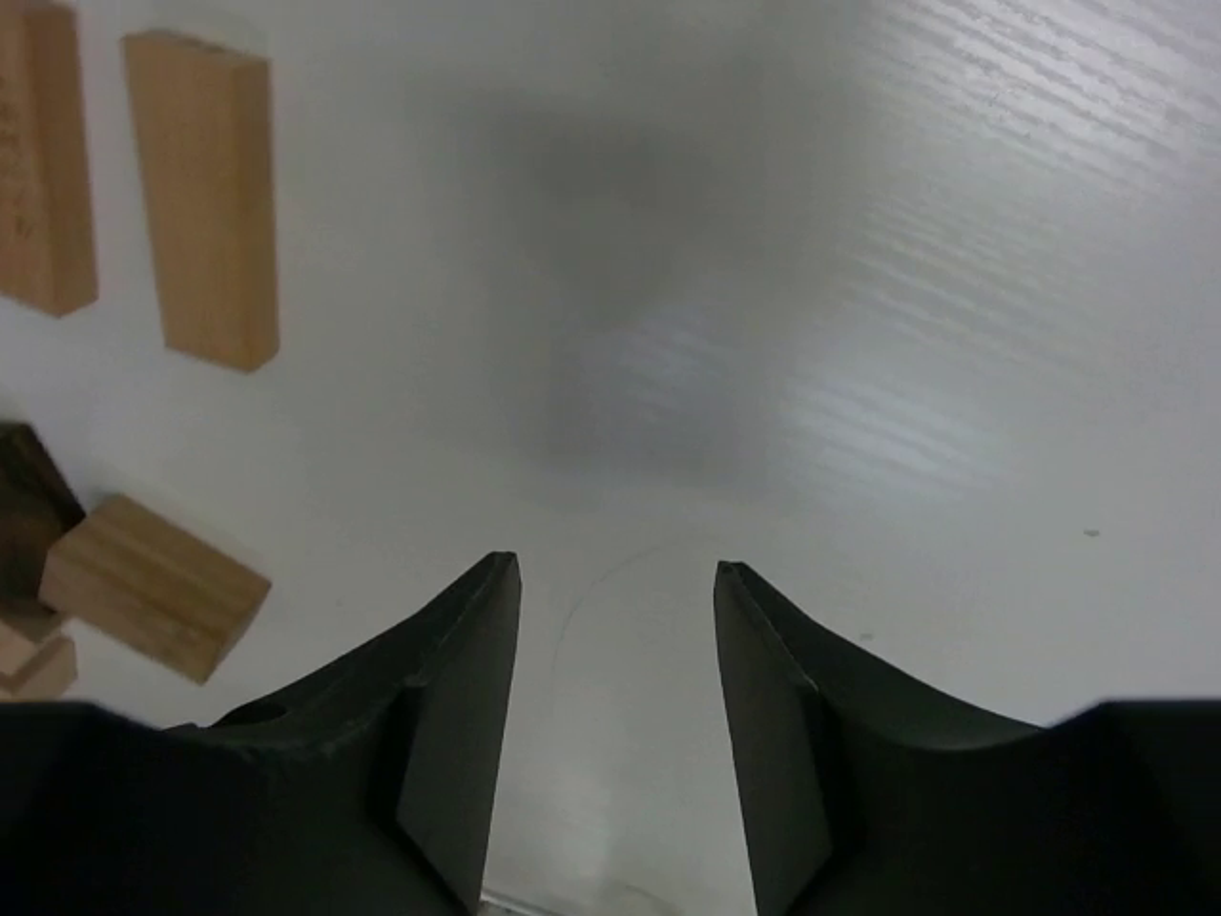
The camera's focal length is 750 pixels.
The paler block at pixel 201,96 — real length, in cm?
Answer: I'd put the paler block at pixel 201,96 at 7.5cm.
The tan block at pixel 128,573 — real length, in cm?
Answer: I'd put the tan block at pixel 128,573 at 6.1cm.
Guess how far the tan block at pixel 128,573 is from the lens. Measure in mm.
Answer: The tan block at pixel 128,573 sits about 235mm away.
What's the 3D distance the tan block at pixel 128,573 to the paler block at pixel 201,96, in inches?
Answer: It comes to 6.0in.
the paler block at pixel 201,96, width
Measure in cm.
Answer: Something like 2.9cm.
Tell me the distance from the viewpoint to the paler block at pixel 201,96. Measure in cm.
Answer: The paler block at pixel 201,96 sits about 15.8cm away.
